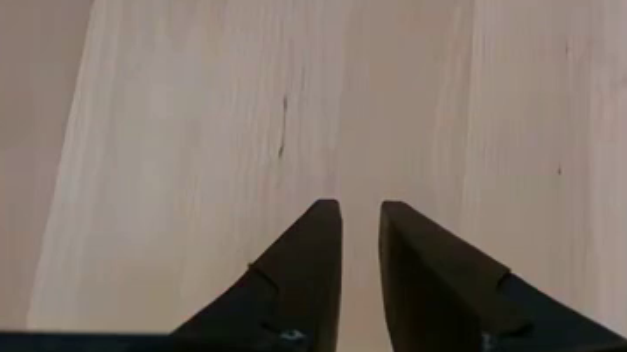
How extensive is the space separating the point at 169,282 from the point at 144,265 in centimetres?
1.0

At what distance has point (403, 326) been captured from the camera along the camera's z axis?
3.54 inches

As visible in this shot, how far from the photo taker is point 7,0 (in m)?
0.193

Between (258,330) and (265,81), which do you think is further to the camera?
(265,81)

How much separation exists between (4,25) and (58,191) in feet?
0.207

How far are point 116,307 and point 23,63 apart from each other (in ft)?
0.295

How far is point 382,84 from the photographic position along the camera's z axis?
207 mm

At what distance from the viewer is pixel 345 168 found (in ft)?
0.661

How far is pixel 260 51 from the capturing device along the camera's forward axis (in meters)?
0.202

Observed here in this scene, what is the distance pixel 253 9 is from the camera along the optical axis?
20.4 cm

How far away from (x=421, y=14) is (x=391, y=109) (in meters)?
0.039

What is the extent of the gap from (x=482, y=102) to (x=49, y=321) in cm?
16.8

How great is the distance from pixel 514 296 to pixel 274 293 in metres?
0.029

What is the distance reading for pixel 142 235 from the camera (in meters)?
0.190

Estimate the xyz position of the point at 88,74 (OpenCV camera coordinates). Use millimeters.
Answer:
(-79, -36, 194)

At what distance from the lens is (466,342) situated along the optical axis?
0.213 ft

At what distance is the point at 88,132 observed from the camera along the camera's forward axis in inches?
7.53

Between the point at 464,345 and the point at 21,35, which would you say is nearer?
the point at 464,345

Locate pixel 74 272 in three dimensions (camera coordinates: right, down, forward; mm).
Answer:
(-79, 32, 186)

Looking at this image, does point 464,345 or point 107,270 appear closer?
point 464,345

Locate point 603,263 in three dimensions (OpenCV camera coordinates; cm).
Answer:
(10.4, 3.1, 21.0)
